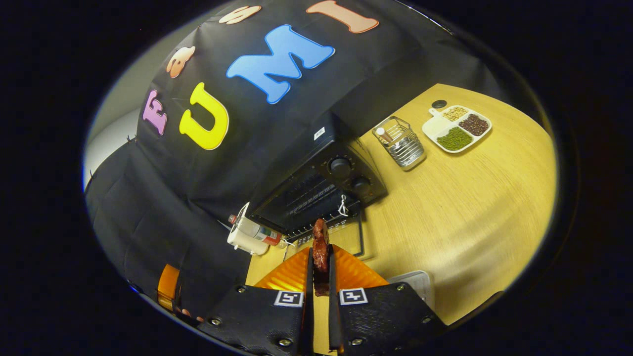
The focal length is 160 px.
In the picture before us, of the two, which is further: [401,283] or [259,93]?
[259,93]

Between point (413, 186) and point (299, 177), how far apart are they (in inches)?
8.92

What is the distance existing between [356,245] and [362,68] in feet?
1.973

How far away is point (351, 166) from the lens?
0.276 metres

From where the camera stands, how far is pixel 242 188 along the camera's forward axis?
2.582ft

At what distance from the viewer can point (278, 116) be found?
547 millimetres

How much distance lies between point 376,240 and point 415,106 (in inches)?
19.27

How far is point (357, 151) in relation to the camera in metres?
0.286

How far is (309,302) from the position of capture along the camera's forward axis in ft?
0.201

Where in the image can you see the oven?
(326,190)

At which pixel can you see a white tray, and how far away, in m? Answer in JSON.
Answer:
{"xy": [417, 286], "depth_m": 0.138}

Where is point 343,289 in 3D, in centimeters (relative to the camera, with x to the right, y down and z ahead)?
(1.5, 7.2, 7.2)

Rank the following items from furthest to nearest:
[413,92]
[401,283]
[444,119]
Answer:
[413,92] > [444,119] > [401,283]

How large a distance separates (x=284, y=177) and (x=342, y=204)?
0.137 metres

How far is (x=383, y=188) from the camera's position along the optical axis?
0.315 m

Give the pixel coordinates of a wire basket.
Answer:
(400,144)

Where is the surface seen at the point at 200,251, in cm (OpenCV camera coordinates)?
(-90.1, 60.3, 84.8)

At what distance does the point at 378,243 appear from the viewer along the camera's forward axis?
262 millimetres

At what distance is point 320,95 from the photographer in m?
0.484

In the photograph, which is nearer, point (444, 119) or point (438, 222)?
point (438, 222)
